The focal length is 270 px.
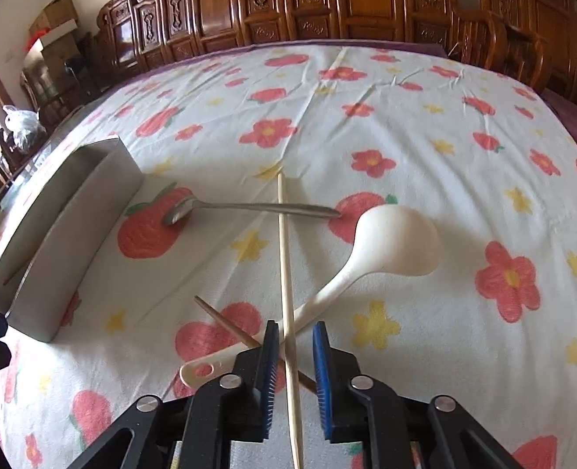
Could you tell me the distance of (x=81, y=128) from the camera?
0.510m

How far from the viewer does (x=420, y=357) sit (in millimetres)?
115

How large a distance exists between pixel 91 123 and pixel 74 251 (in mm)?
533

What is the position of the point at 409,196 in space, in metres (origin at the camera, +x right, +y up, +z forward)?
(0.086, 0.028, 0.179)

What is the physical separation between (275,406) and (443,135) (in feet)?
0.868

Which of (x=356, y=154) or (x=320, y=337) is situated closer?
(x=320, y=337)

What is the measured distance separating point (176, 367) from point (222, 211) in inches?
4.56

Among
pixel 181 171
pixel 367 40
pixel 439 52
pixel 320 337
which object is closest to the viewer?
pixel 320 337

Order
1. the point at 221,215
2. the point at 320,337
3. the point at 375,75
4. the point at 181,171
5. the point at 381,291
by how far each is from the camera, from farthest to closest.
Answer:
the point at 375,75, the point at 181,171, the point at 221,215, the point at 381,291, the point at 320,337

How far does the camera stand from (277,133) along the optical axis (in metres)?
0.254

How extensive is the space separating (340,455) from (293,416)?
3.1cm

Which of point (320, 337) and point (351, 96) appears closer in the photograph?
point (320, 337)

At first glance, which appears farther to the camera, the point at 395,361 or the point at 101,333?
the point at 101,333

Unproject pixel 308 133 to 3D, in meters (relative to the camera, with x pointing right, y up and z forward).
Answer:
(0.018, 0.096, 0.244)

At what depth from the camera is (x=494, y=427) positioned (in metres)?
0.081

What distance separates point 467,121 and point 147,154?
373 mm

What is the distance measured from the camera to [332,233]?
0.171 metres

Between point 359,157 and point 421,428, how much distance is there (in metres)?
0.197

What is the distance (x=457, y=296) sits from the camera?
0.428 feet

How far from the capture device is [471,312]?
0.403 ft

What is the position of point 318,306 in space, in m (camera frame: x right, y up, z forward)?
(0.016, -0.038, 0.139)

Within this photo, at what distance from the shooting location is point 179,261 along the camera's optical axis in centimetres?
17.9

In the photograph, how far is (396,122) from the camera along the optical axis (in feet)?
0.787
